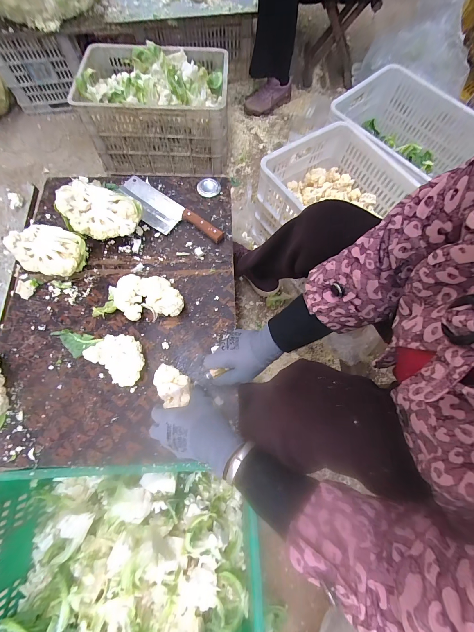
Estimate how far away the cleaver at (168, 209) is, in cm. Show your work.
Edges: (124, 182), (219, 243)
Physical span ≈ 28.9 cm
Span in pixels = √((219 − 124)² + (243 − 182)²) = 113 px
Focal length ≈ 260 px
Distance from the camera = focal length × physical span ÷ span in pixels = 260 × 28.9 ÷ 113 = 66.5 cm
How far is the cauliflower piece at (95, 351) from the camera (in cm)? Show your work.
Edges: (54, 331), (136, 383)
Physical span ≈ 19.9 cm
Span in pixels = √((136 − 54)² + (383 − 331)²) = 97 px
Distance from the camera = focal length × physical span ÷ span in pixels = 260 × 19.9 ÷ 97 = 53.3 cm
